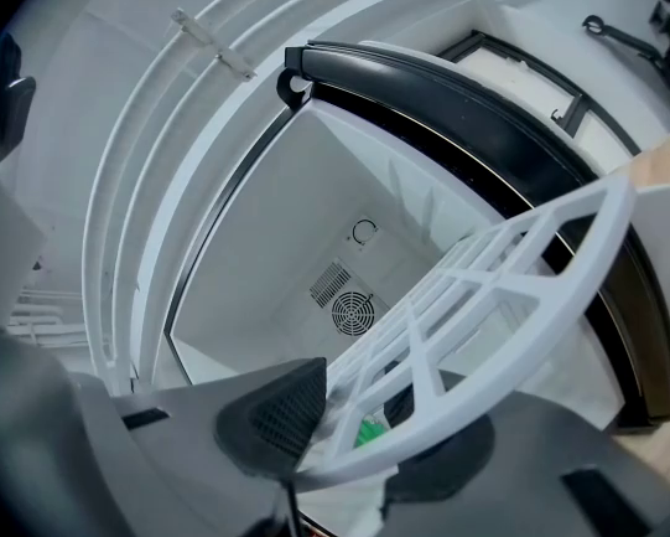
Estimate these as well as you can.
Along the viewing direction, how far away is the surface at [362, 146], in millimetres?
Somewhere near 145 millimetres.
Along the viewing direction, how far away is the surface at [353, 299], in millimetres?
Somewhere near 326 millimetres.
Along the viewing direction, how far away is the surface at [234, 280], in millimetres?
Somewhere near 258 millimetres.
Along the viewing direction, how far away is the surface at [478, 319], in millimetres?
Somewhere near 52 millimetres.
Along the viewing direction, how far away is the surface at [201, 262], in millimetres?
Somewhere near 200 millimetres.
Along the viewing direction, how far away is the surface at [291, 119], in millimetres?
Somewhere near 155 millimetres.
